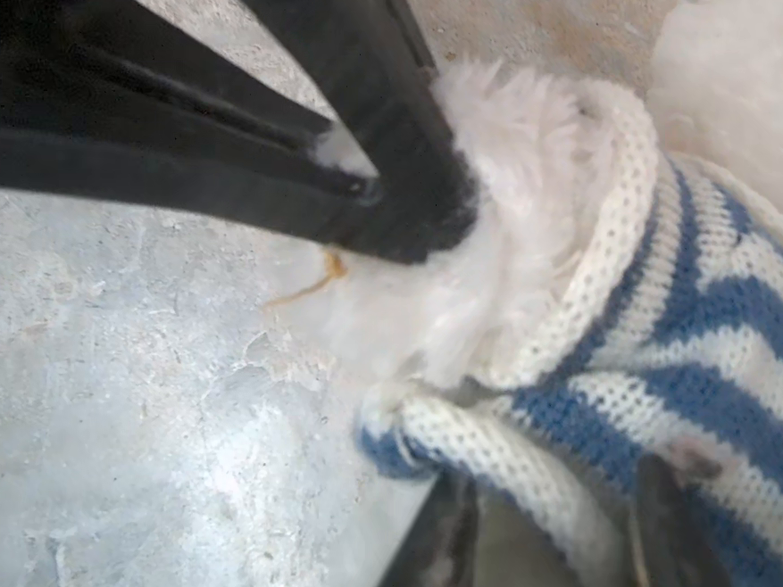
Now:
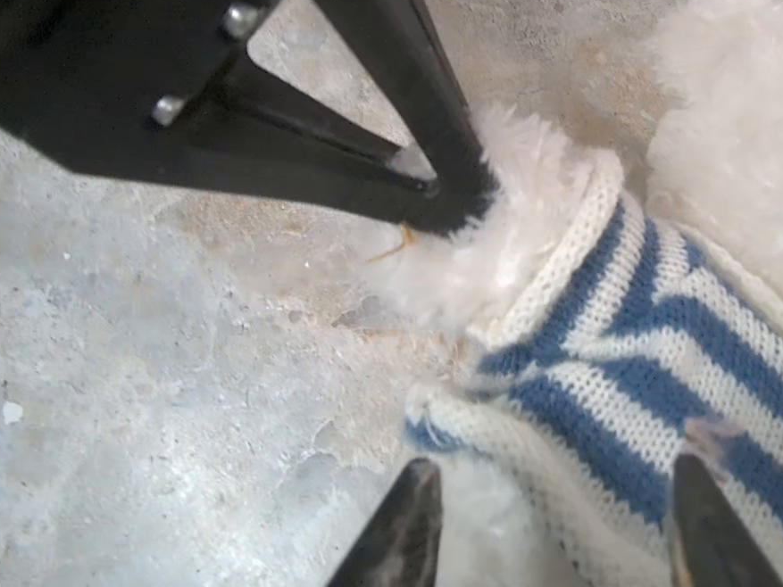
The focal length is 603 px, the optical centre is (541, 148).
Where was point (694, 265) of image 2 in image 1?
moved
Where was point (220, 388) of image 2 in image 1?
[147, 291]
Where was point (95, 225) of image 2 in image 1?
hidden
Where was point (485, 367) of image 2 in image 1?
moved
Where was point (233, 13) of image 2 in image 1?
moved
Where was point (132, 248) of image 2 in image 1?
hidden
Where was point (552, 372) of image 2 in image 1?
moved
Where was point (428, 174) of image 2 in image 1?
moved
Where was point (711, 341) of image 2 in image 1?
moved
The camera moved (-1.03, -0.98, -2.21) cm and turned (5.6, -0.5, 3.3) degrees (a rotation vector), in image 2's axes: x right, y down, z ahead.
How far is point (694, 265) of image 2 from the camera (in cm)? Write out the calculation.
In image 1: it moved, so can't triangulate
Depth by eye ≈ 14.3 cm
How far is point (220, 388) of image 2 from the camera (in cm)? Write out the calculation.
In image 1: (147, 291)
Lens distortion: small, but non-square pixels can throw off triangulation
Depth by eye ≈ 22.1 cm
